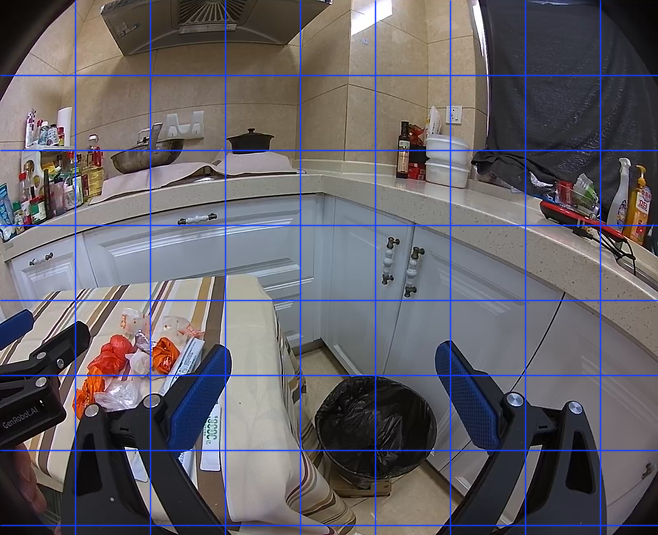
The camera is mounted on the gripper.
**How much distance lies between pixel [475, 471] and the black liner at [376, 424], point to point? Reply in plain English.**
~311mm

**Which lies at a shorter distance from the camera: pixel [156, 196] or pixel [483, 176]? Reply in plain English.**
Pixel [156, 196], by the look of it.

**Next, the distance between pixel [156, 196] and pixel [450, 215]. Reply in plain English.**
707mm

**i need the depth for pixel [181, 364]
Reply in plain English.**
I'd estimate 292mm.

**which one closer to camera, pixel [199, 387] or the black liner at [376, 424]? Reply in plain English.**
Pixel [199, 387] sits closer.

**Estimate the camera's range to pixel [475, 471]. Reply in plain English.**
Roughly 419mm from the viewpoint.

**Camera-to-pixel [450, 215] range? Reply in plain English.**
The depth is 398mm.

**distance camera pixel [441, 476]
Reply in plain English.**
580mm or so.

